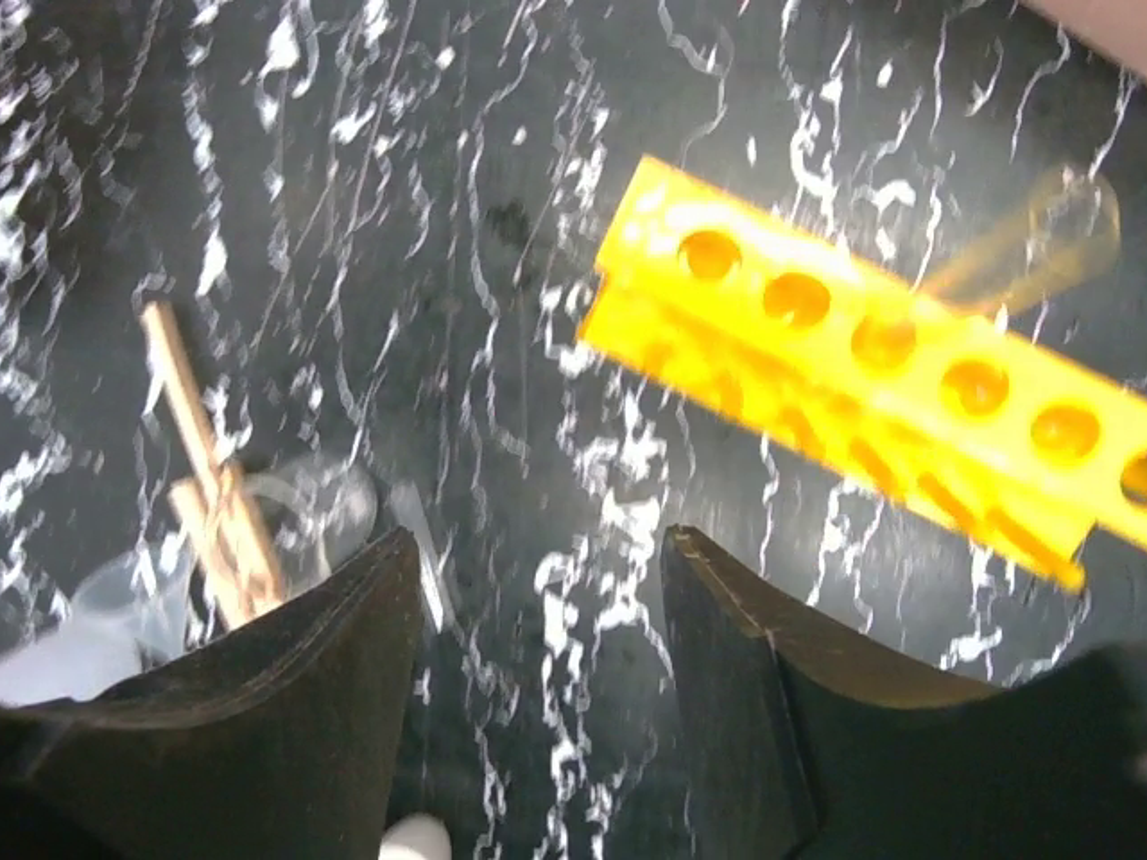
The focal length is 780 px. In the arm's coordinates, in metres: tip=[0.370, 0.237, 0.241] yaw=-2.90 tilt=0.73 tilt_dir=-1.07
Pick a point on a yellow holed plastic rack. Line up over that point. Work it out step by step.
Yellow holed plastic rack: pixel (995, 438)
Going straight down, the gripper lands at: (634, 393)
Offset right in the image ≈ 0.127 m
Offset up in the image ≈ -0.002 m
Image right, in the arm's axes = (cos(yaw), sin(yaw)) = (cos(-2.90), sin(-2.90)) = (-0.971, -0.239)
Image up, in the arm's axes = (-sin(yaw), cos(yaw)) = (0.239, -0.971)
Move = offset right × image right + offset up × image up = 0.127 × (-0.971, -0.239) + (-0.002) × (0.239, -0.971) = (-0.124, -0.028) m
New position = tip + move = (0.370, 0.237) + (-0.124, -0.028) = (0.246, 0.209) m
Length of the move = √((-0.124)² + (-0.028)²) = 0.127 m
Lined up already (within 0.02 m)? 0.127 ≥ 0.02, so no
